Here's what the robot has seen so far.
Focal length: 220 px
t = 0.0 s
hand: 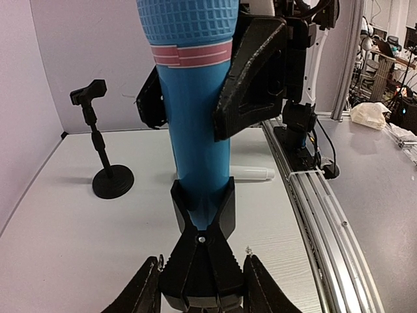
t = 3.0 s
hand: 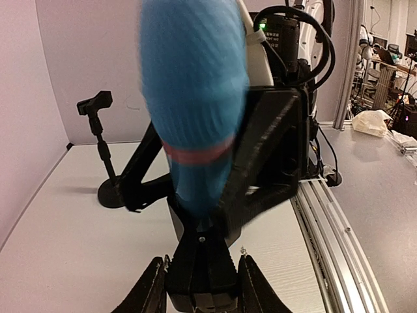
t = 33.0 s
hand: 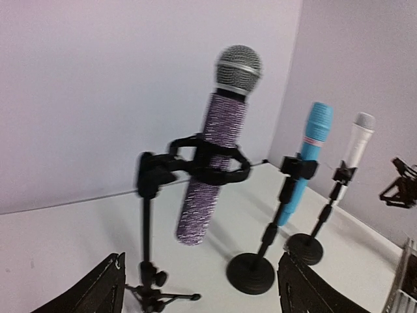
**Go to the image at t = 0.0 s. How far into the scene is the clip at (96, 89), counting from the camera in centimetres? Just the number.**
39.7

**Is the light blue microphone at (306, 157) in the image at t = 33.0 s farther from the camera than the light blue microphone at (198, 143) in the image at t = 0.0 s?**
yep

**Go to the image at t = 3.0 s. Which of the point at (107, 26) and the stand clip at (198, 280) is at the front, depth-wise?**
stand clip at (198, 280)

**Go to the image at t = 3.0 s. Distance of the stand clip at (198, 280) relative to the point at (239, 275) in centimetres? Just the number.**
1.9

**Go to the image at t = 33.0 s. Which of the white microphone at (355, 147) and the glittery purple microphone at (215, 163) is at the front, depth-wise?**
glittery purple microphone

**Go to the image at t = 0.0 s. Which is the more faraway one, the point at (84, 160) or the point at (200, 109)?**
point at (84, 160)

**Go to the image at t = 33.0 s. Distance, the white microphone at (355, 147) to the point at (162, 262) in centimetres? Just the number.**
49.3

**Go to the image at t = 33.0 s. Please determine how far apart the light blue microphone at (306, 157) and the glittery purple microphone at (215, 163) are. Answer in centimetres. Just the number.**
19.8

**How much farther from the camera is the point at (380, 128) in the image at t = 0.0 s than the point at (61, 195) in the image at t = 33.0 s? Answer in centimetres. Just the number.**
13.8

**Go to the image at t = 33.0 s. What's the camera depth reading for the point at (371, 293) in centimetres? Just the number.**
36.4

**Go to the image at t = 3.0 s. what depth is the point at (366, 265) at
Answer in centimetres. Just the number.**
30.5

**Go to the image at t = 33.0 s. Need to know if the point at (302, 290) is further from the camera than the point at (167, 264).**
nope

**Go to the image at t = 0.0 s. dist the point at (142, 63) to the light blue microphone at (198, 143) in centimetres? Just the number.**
62.5

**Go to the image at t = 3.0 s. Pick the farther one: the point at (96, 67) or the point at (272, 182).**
point at (96, 67)

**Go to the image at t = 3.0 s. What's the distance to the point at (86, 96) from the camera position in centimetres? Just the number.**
69.0

